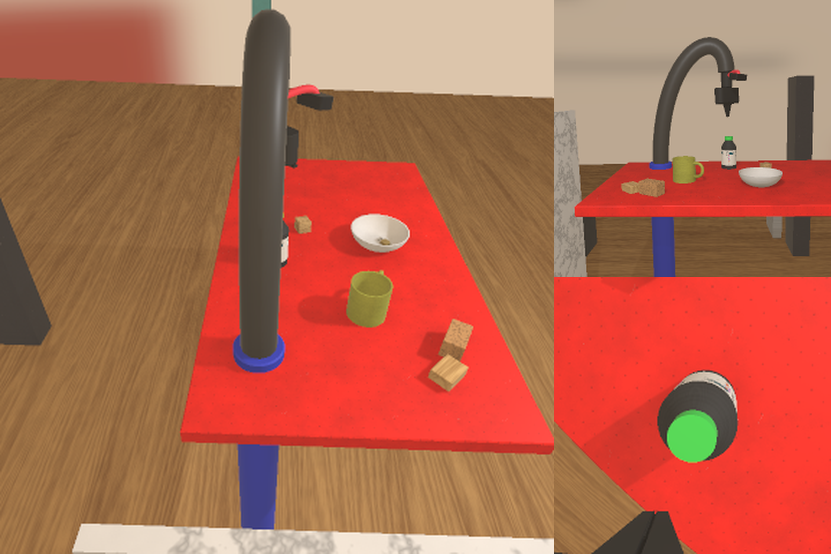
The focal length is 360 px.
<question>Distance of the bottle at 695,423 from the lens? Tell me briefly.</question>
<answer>0.214 metres.</answer>
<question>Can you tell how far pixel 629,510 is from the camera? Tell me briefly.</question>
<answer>It's roughly 1.382 metres from the lens.</answer>
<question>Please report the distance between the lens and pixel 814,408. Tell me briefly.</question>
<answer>I'd estimate 0.325 metres.</answer>
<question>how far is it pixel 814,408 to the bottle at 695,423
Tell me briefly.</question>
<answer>About 0.159 metres apart.</answer>
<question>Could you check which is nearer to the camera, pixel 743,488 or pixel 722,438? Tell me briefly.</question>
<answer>Pixel 722,438 is nearer the lens.</answer>
